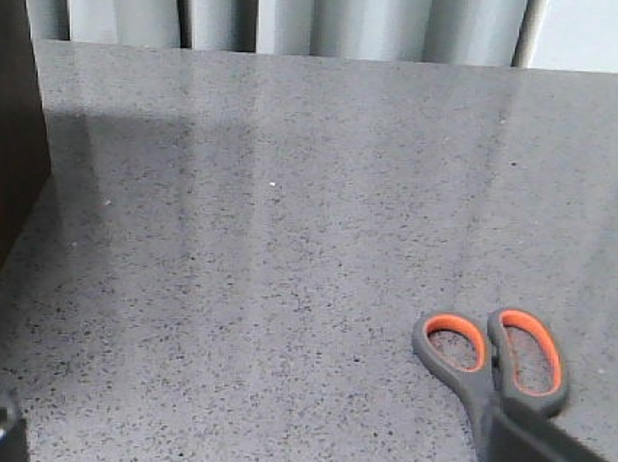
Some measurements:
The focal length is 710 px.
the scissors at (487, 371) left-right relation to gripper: right
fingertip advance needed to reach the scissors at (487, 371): 22 cm
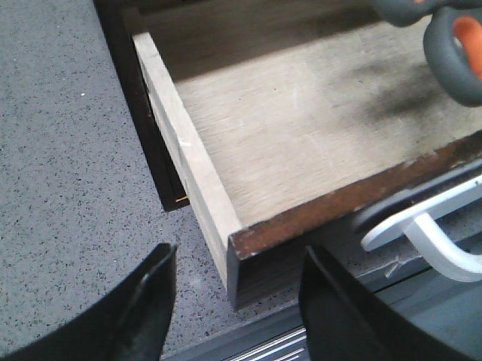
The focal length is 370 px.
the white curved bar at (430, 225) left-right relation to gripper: right
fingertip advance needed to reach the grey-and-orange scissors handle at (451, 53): 7 cm
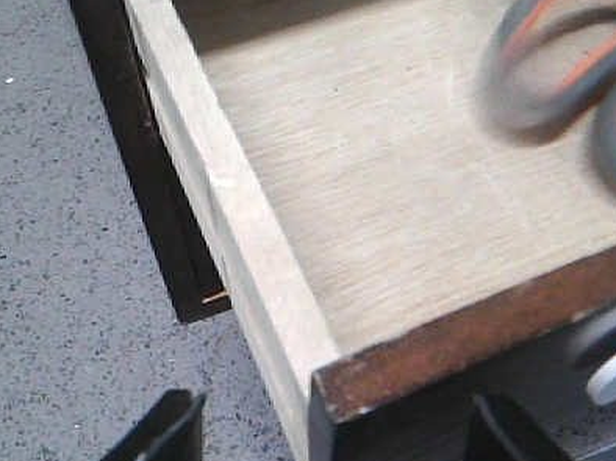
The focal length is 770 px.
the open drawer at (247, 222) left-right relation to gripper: left
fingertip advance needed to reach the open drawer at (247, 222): 5 cm
